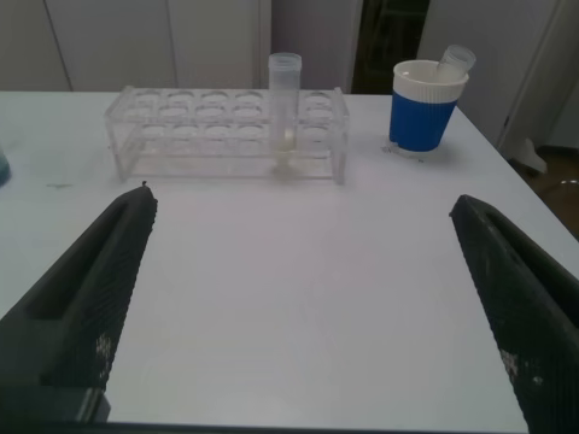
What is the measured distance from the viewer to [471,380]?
0.249m

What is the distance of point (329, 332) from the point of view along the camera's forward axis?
0.893 ft

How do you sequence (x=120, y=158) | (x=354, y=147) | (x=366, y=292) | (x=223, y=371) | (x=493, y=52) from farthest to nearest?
(x=493, y=52)
(x=354, y=147)
(x=120, y=158)
(x=366, y=292)
(x=223, y=371)

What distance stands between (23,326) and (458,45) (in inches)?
66.65

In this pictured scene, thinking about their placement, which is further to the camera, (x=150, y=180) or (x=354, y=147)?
(x=354, y=147)

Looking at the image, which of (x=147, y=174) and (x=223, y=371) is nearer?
(x=223, y=371)

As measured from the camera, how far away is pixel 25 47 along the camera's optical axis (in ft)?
4.068

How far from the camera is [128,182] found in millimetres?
406

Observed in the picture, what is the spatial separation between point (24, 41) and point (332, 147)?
1.312m

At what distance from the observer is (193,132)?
0.386 metres

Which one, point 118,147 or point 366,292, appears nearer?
point 366,292

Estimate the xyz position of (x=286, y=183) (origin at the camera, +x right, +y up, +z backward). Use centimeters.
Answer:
(-0.4, 3.5, -41.1)

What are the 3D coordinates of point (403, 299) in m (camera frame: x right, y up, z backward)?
(0.085, -0.062, -0.297)

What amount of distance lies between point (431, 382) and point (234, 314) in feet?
0.449

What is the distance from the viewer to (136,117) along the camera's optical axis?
0.381 meters

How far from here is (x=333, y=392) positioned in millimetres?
239

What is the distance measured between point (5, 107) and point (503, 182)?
662 mm

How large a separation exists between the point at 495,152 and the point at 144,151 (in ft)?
1.348

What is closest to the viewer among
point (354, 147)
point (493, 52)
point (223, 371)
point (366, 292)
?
point (223, 371)

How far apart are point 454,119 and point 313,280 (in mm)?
369

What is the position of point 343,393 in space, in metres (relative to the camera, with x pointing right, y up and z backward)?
(0.033, -0.108, -0.238)

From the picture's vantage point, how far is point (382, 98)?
60.3 cm

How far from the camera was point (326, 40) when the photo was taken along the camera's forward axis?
1.179 meters
